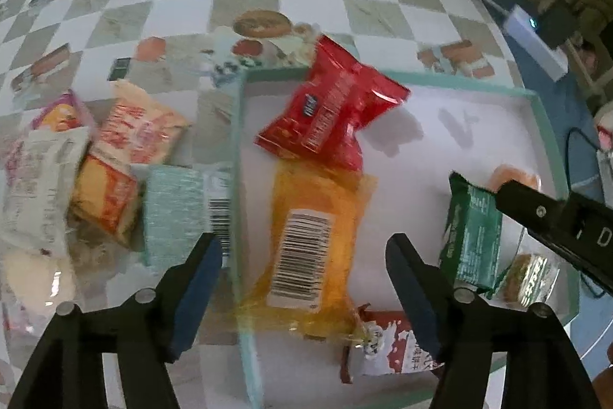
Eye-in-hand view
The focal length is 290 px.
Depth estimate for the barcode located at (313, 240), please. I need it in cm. Around 13.8 cm.
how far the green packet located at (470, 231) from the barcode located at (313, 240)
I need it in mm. Around 113 mm.
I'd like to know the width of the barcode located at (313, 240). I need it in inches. Around 1.0 in.
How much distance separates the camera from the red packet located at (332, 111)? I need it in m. Around 0.168 m.
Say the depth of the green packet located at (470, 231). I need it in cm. Around 17.0 cm.
